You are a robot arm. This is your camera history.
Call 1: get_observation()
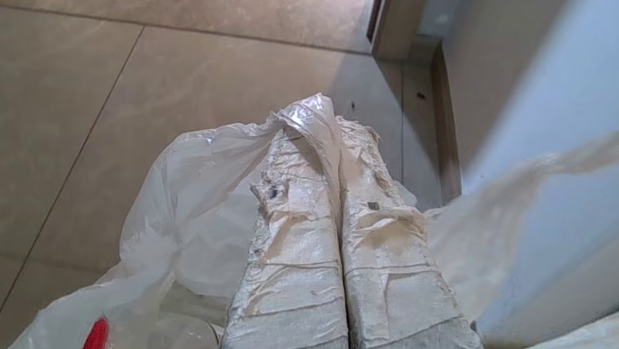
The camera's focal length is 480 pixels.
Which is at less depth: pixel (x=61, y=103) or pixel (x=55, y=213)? The nearer one is pixel (x=55, y=213).
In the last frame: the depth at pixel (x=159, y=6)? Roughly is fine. The depth is 46 inches.
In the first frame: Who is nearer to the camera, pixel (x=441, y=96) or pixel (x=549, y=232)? Pixel (x=549, y=232).
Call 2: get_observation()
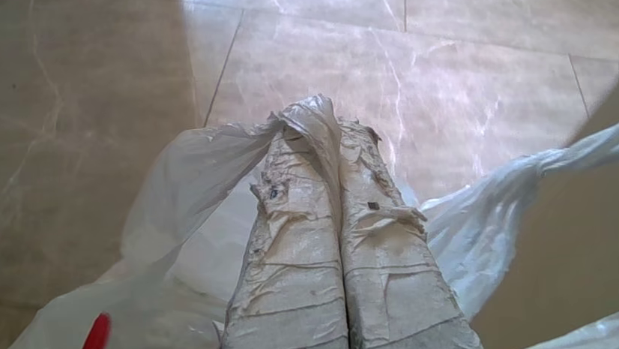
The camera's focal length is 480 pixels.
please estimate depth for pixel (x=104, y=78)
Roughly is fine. Pixel (x=104, y=78) sits about 40 inches away.
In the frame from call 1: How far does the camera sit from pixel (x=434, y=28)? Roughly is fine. 42 inches or so.
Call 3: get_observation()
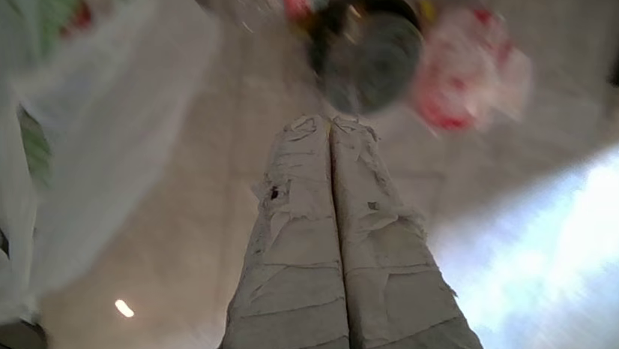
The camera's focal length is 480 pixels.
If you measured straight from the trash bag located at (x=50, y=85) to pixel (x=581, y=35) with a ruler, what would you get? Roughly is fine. About 34 inches, straight-line.
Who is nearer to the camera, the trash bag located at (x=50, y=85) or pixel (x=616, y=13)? The trash bag located at (x=50, y=85), I think.
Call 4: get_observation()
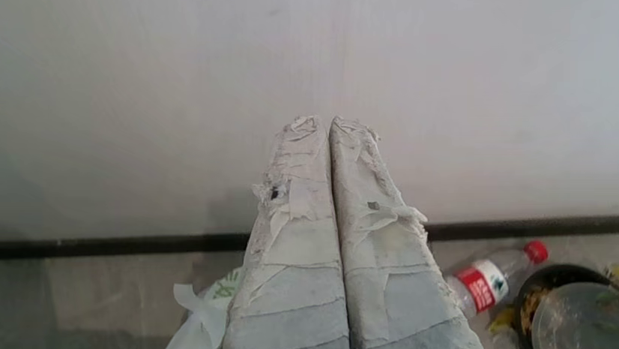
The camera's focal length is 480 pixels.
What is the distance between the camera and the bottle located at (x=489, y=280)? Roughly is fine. Close to 27 inches.
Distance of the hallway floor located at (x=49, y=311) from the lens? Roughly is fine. Approximately 29 inches.
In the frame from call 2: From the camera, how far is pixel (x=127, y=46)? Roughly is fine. It's about 43 inches away.
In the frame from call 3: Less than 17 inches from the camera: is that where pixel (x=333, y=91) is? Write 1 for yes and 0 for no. 0
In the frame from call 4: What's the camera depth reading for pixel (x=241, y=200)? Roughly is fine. Around 26 inches.
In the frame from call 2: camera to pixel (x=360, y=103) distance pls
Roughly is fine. 41 inches from the camera.
